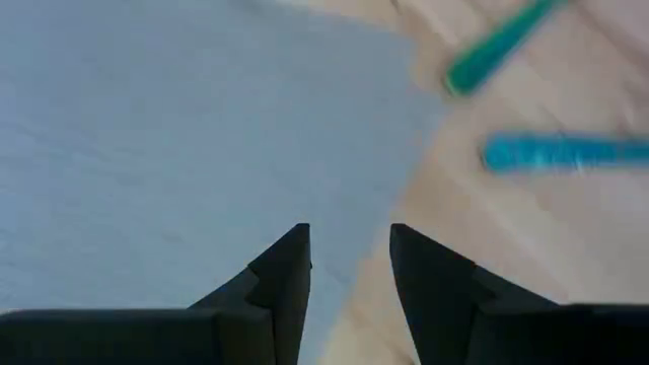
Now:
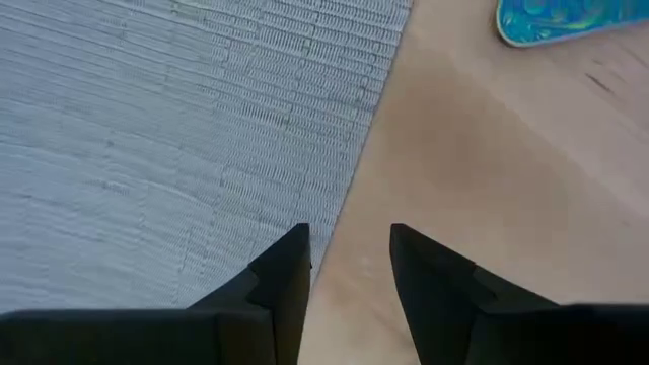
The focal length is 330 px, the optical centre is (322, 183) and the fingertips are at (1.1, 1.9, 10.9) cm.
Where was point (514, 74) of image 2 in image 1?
[491, 185]
